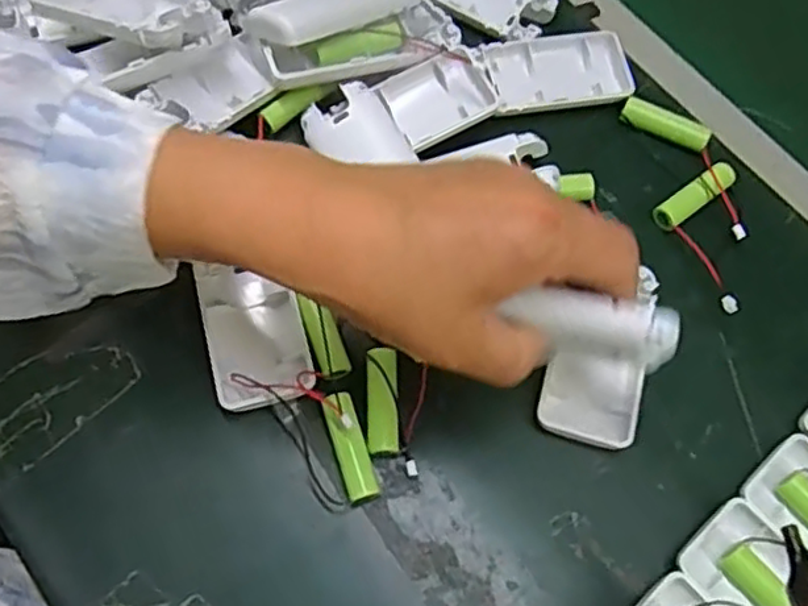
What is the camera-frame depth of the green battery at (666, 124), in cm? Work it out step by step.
Edges: (622, 107), (708, 143)
Actual span across the line of sight ≈ 5.2 cm
Span in pixels = √((708 - 622)² + (143 - 107)²) = 93 px
Focal length ≈ 780 px
Depth = focal length × actual span / span in pixels = 780 × 5.2 / 93 = 43.6 cm
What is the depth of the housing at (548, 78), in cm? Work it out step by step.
Edges: (491, 80), (628, 63)
Actual span across the line of sight ≈ 8.0 cm
Span in pixels = √((628 - 491)² + (80 - 63)²) = 138 px
Depth = focal length × actual span / span in pixels = 780 × 8.0 / 138 = 45.2 cm
